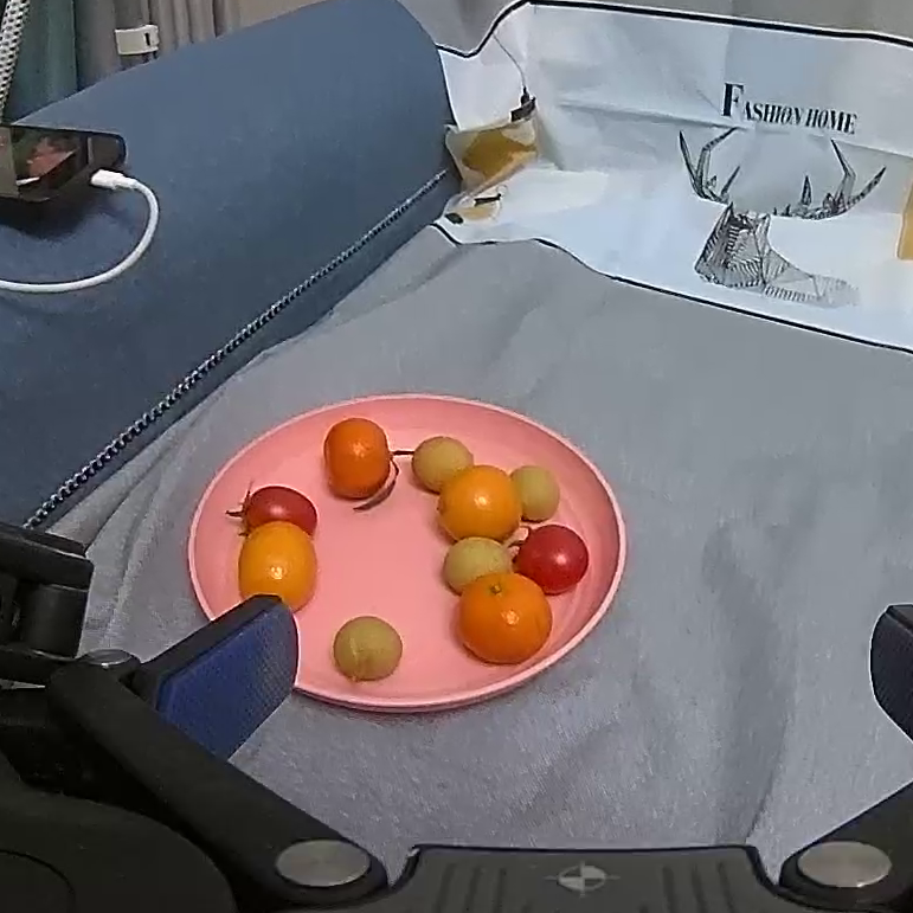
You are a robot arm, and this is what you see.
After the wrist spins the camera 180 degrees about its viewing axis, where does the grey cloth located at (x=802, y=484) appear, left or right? left
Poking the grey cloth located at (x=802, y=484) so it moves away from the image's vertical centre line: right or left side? left
